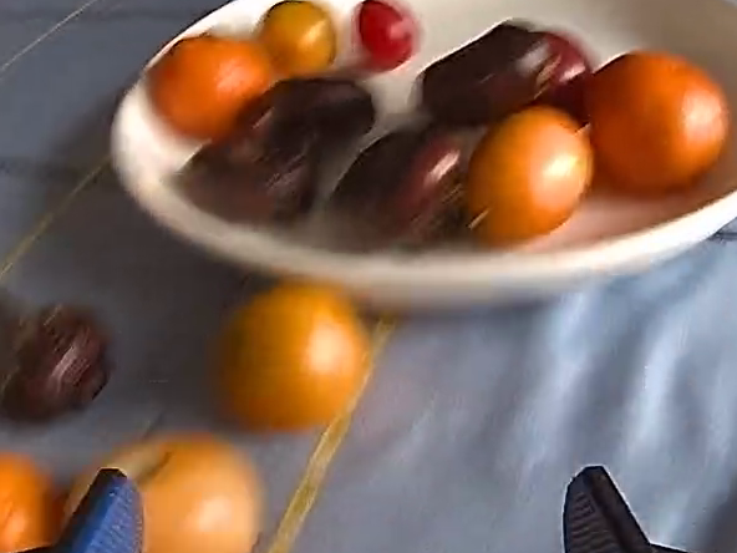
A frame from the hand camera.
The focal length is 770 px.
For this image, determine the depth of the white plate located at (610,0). Estimated at 331 mm.
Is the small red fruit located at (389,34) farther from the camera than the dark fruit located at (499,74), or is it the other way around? The small red fruit, by depth.
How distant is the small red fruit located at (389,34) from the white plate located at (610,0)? Estimated: 109 mm.
